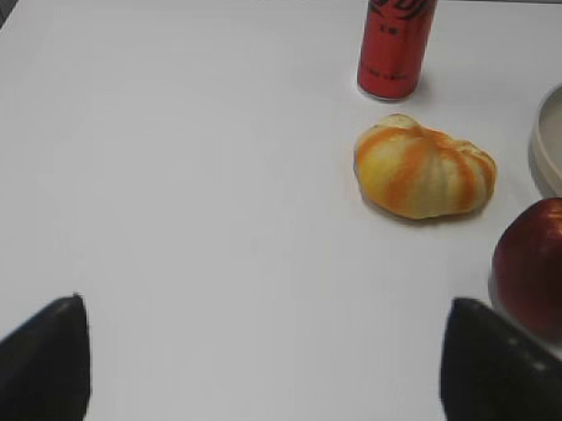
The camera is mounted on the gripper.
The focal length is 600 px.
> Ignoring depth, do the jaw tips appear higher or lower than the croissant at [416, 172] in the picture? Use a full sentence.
In the picture, the jaw tips appear lower than the croissant at [416, 172].
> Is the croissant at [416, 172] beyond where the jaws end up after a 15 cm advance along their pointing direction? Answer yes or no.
Yes.
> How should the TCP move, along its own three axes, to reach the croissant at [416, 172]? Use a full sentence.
The TCP reaches the croissant at [416, 172] after a tool-frame translation of 0.106 m right, 0.064 m down and 0.287 m forward.
